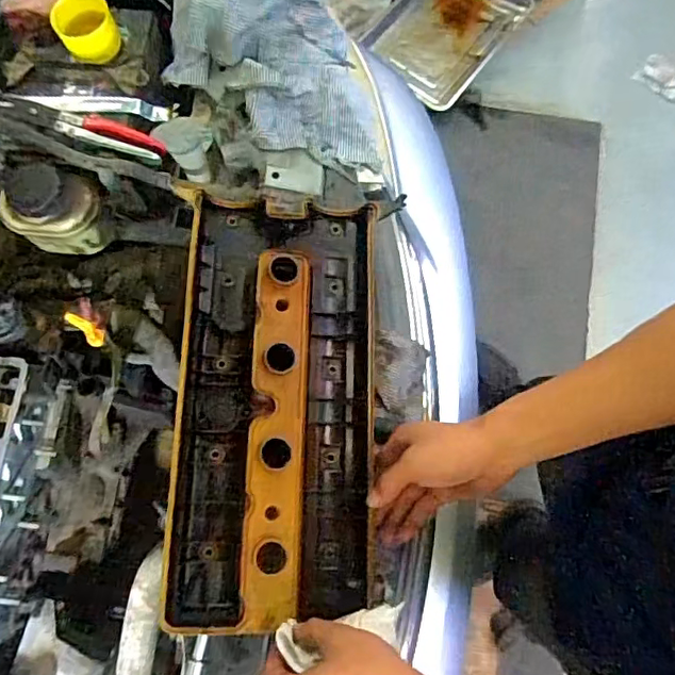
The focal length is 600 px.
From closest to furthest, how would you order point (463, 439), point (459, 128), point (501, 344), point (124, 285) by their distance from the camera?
point (463, 439) < point (124, 285) < point (501, 344) < point (459, 128)

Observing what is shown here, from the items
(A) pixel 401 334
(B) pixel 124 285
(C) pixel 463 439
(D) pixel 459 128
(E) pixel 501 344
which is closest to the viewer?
(C) pixel 463 439

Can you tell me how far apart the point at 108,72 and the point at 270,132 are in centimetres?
22.6

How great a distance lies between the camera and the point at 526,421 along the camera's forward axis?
1.650 feet

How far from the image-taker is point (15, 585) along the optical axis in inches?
32.54

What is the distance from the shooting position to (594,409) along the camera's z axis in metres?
0.483

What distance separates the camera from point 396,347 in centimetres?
72.1

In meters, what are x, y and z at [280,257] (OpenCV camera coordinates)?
(-0.059, -0.083, 0.624)

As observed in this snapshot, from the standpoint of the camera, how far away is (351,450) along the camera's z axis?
0.627m

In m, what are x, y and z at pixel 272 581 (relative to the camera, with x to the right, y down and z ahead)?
(-0.059, 0.221, 0.545)

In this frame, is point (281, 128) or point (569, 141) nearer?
point (281, 128)

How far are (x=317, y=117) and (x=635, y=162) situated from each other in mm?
1236

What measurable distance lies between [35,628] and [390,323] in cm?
61.3

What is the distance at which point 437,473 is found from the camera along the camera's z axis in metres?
0.521

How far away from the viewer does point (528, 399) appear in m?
0.505

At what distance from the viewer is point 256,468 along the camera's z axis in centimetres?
56.8

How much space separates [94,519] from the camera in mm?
991

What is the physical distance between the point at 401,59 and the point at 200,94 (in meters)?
1.176

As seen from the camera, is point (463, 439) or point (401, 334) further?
point (401, 334)

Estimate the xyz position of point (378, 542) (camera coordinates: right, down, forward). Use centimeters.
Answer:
(4.1, 20.4, 59.9)

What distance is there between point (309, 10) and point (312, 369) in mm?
468

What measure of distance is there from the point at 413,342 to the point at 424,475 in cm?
24.0

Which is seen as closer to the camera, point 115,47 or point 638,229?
point 115,47
